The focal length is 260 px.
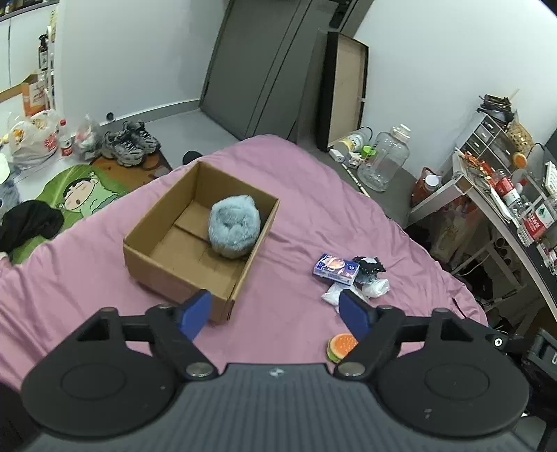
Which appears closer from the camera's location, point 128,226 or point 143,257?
point 143,257

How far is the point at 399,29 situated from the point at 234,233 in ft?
3.445

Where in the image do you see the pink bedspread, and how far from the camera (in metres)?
(87, 278), 0.310 metres

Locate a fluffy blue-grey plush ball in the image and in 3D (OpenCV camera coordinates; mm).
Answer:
(234, 226), at (-62, -9, 380)

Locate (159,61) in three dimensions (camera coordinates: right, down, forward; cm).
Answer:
(-62.4, -92.1, 106.8)

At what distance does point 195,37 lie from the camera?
110.3 centimetres

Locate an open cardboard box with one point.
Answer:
(163, 257)

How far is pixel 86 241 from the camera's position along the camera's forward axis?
0.340 meters

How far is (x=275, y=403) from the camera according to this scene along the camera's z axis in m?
0.048

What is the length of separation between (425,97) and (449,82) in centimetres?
13.1

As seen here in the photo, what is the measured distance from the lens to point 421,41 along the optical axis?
69.1 cm

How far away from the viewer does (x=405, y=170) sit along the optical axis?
99.6cm

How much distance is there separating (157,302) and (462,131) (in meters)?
1.118

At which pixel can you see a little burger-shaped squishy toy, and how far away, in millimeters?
(341, 346), 348 millimeters

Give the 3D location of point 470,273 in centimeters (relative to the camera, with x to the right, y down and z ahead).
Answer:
(84.7, 18.0, 88.3)

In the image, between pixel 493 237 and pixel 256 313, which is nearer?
pixel 256 313

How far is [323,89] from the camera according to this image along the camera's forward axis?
72.1 centimetres

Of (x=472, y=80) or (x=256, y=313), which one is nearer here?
(x=256, y=313)

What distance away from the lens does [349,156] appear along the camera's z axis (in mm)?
820

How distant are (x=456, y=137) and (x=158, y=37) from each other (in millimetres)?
1466

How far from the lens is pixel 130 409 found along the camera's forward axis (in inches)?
1.59
